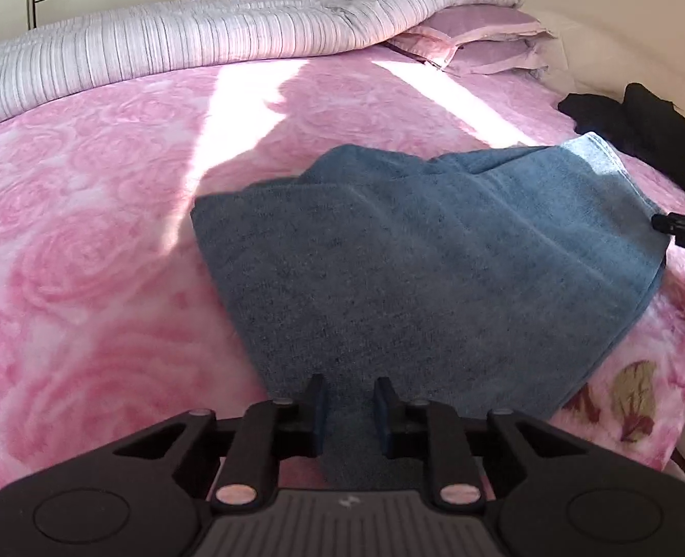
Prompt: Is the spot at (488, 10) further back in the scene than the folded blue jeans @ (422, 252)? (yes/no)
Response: yes

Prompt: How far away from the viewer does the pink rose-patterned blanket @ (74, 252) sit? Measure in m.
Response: 0.228 metres

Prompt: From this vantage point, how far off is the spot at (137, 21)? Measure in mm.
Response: 479 millimetres

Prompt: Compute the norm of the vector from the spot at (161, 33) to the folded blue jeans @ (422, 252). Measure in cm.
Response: 60.4 centimetres

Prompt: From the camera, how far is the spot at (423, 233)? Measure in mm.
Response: 251 millimetres

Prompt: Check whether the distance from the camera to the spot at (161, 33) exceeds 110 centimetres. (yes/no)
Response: no

